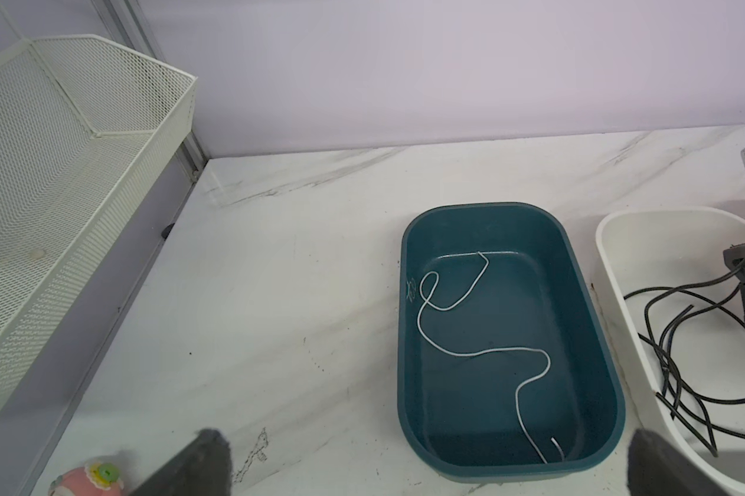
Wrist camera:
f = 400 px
Prompt: Assume the gripper stays where it is. Does the teal tray at pixel (527, 306) need to move right to align with it? (Y/N)
Response: N

Prompt: Judging by the picture, is the small pink toy right of the gripper or left of it?
Response: Left

Prompt: In the picture, does the path from the small pink toy to the teal tray at pixel (527, 306) go down or up?
Response: Up

